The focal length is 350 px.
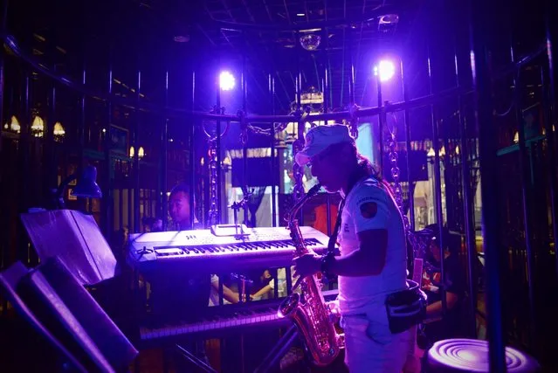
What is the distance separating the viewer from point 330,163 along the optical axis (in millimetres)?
2846

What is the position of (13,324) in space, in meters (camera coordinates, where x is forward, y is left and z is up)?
(6.19, 4.66, -2.42)

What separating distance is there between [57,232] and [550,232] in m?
10.5

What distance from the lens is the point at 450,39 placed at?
618 cm

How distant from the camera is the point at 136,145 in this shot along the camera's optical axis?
3.32 meters

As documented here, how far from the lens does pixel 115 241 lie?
962cm

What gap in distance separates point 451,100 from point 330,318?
2706 millimetres

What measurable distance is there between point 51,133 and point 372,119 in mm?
12656

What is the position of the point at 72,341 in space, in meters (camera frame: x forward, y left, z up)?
(2.00, 1.17, -0.88)

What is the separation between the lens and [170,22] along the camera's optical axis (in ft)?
16.8

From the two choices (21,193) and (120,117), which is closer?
(21,193)

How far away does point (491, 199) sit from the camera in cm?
107

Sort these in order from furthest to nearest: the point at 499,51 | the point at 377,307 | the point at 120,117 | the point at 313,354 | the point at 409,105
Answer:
the point at 120,117 > the point at 499,51 > the point at 409,105 > the point at 313,354 > the point at 377,307

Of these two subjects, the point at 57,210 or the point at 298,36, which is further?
the point at 298,36

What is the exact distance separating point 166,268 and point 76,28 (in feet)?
11.1

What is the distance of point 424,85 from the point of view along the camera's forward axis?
37.6ft

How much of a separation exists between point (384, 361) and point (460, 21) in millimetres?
4854

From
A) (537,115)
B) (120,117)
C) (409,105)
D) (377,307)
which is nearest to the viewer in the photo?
(377,307)

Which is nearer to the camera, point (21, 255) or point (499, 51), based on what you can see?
point (21, 255)

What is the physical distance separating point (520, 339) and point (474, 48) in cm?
663

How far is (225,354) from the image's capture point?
4.32 metres

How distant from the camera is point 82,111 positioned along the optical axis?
11.3 feet

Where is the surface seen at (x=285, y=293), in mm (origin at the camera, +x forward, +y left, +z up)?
(9312, -161, -2813)
